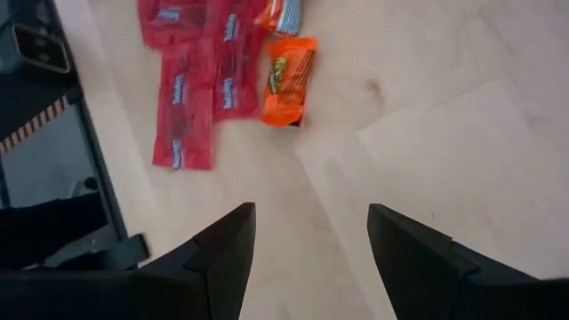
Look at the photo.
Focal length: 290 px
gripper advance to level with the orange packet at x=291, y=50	13.8 cm
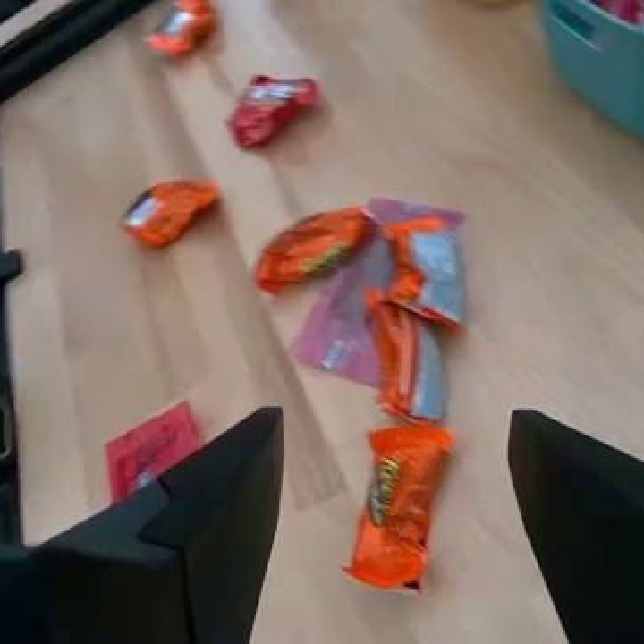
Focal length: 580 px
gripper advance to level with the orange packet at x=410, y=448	12.7 cm
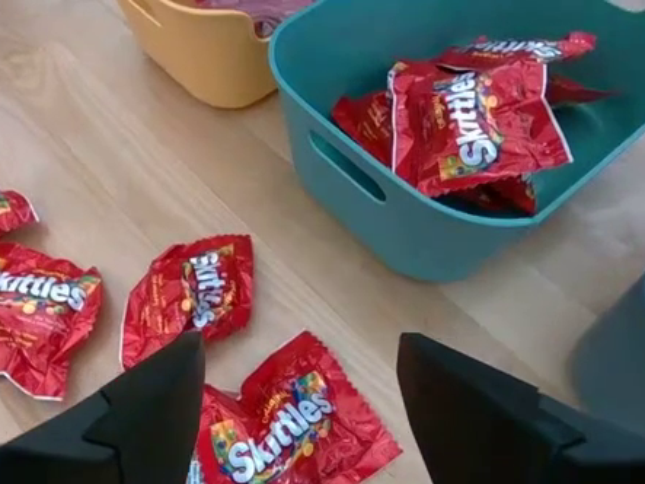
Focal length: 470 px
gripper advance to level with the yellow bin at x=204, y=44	18.1 cm
